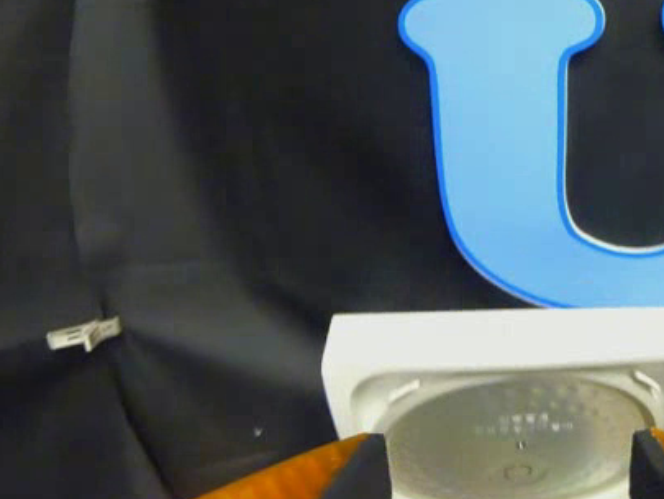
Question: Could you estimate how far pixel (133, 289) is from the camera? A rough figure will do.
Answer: 673 millimeters

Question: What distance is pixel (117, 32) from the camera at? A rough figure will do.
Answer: 582 millimeters

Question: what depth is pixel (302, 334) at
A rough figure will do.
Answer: 695 millimeters

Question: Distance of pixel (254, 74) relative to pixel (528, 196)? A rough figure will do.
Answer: 324 millimeters

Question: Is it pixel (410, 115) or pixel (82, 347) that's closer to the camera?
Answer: Pixel (410, 115)

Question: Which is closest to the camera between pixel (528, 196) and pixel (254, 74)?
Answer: Pixel (528, 196)

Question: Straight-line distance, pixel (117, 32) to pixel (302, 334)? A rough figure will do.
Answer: 500 millimeters

